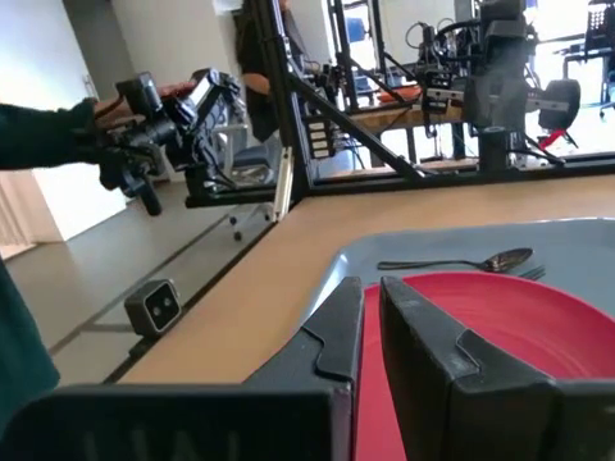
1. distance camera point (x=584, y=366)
~11.0 inches.
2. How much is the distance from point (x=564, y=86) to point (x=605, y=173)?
~11.3 inches.
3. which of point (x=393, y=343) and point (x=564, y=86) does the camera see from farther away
Point (x=564, y=86).
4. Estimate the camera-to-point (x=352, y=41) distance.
~128.4 inches.
